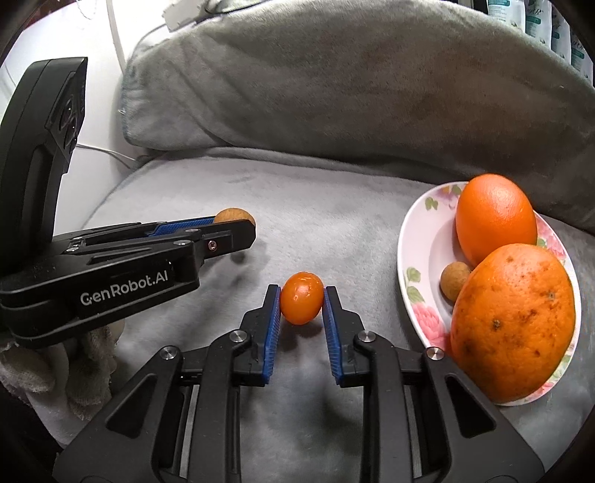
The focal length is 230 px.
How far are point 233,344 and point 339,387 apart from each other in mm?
74

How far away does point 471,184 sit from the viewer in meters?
0.126

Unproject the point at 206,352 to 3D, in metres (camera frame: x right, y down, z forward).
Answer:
(-0.034, 0.043, 0.071)

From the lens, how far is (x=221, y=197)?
0.229 m

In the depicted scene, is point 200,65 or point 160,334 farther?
point 200,65

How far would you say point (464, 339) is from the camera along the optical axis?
6.9cm

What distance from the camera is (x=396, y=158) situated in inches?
8.50

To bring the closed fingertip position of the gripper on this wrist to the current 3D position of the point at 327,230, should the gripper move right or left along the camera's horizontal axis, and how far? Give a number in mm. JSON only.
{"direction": "right", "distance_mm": 22}

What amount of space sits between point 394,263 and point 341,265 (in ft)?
0.127

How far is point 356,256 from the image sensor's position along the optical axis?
0.164 meters

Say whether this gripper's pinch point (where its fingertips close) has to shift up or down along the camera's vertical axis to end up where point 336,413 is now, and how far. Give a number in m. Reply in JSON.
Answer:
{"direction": "down", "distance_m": 0.061}

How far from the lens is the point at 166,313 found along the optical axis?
0.148 meters

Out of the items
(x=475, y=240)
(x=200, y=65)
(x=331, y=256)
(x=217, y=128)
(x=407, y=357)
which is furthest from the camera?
(x=217, y=128)

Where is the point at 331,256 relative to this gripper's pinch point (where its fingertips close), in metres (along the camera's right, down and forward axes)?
(0.023, -0.021, 0.038)

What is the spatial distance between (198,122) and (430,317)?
0.339m

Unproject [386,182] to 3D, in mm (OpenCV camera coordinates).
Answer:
(88, -53, 216)

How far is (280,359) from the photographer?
122 mm

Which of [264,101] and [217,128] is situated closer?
[264,101]

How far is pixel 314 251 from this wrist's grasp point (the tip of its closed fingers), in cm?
5.0

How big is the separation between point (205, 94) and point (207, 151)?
90mm

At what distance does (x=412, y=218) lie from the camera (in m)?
0.144

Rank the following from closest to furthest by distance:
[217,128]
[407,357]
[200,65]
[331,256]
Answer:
[407,357], [331,256], [200,65], [217,128]

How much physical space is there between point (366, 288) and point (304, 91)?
0.595ft

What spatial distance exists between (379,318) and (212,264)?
0.430 feet

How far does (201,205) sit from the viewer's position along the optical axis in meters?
0.225

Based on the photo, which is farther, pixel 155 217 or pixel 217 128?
pixel 217 128

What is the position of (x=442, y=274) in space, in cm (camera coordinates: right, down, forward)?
(9.4, 2.6, 12.8)
